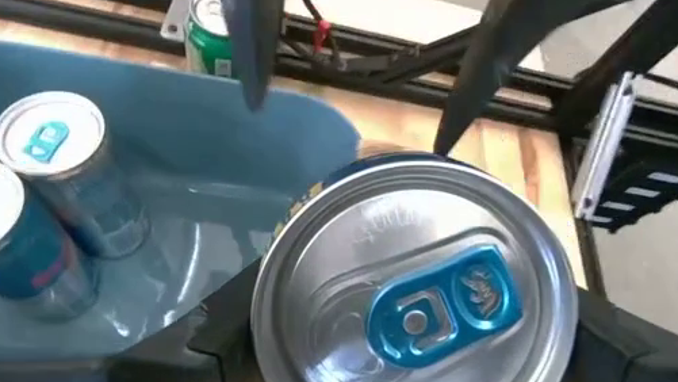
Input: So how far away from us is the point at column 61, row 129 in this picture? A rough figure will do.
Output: The point at column 61, row 129 sits about 9 in away.
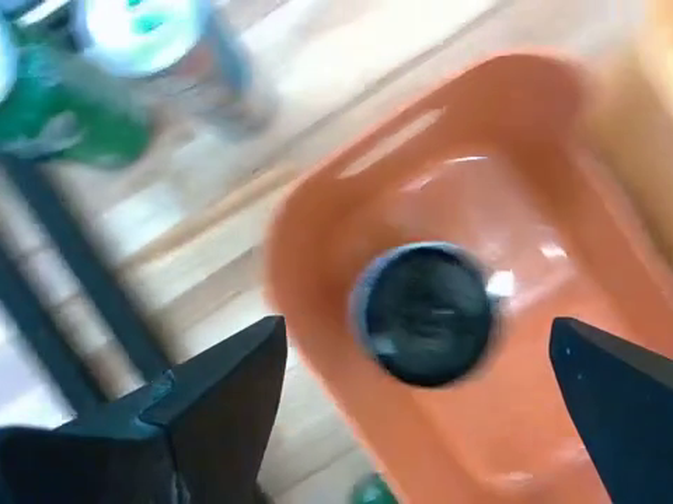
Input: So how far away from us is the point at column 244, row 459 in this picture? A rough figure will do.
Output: The point at column 244, row 459 sits about 3 in away.
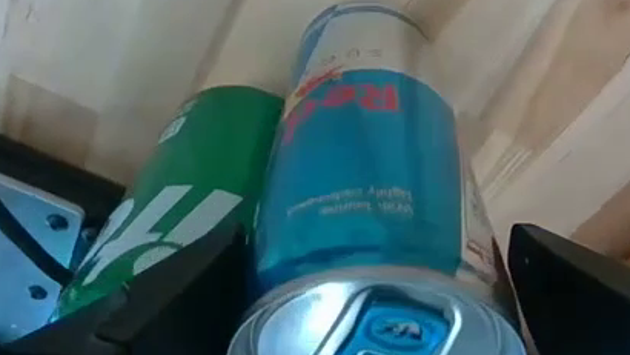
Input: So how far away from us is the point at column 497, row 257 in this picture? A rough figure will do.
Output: The point at column 497, row 257 sits about 4 in away.
